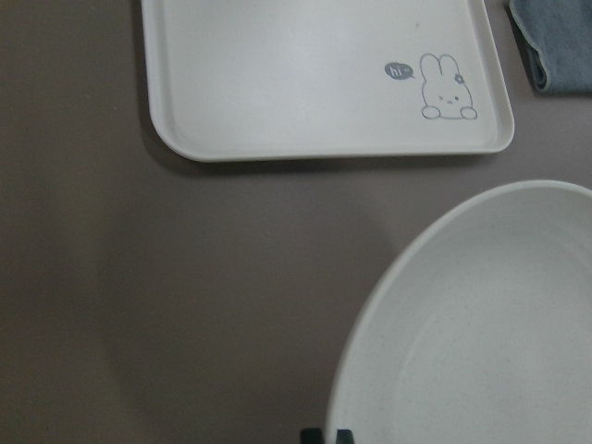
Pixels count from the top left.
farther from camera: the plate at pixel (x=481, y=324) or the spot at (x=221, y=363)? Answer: spot at (x=221, y=363)
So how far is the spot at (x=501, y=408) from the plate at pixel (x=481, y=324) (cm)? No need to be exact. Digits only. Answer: 4
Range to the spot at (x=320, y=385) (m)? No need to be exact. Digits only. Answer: 0.28
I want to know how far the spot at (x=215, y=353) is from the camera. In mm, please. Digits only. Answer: 264
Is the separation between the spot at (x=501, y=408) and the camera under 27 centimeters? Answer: Yes
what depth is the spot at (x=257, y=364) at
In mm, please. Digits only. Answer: 271
